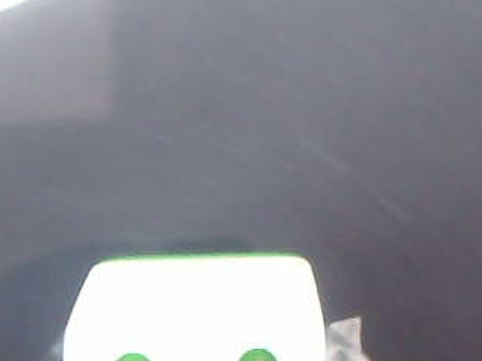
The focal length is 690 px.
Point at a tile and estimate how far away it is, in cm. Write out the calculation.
Pixel: (197, 354)
Edge pixels: (62, 351), (326, 351)
Size in the image = 326 - 62 = 264 px
Physical size: about 3.3 cm
Depth = focal length * physical size / size in the image = 690 * 3.3 / 264 = 8.6 cm
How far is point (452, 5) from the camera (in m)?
0.12
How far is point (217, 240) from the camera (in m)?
0.12
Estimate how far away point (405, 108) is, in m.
0.12
